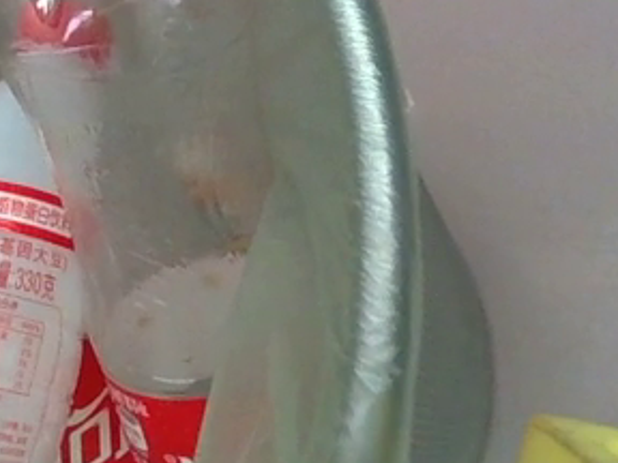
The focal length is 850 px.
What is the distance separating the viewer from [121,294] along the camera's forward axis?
0.681 ft

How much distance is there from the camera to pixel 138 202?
0.194 m

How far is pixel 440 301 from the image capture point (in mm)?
389

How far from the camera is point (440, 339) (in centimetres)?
38.6

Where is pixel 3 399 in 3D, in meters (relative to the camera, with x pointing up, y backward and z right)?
(-0.041, -0.202, -0.075)

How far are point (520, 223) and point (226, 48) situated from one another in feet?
0.773

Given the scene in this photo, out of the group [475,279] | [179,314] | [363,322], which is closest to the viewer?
[363,322]

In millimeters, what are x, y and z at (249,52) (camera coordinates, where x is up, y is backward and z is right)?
(39, -180, -13)

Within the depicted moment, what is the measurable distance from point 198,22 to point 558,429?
0.115 m

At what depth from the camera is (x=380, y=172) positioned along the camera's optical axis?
11.4cm

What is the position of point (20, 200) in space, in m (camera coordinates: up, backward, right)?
(0.008, -0.217, -0.077)

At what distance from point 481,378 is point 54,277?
218 millimetres

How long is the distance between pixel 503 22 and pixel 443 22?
0.092ft

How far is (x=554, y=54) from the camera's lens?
1.296 ft

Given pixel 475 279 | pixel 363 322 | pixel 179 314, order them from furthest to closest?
pixel 475 279 > pixel 179 314 > pixel 363 322

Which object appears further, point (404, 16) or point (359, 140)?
point (404, 16)

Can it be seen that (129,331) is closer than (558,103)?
Yes

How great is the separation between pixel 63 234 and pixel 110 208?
0.032 meters

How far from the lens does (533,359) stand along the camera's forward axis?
1.224 ft

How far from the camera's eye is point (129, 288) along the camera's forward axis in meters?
0.206

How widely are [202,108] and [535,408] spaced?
0.239 meters

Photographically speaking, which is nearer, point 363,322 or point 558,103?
point 363,322

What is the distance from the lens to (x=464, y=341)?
38.3cm
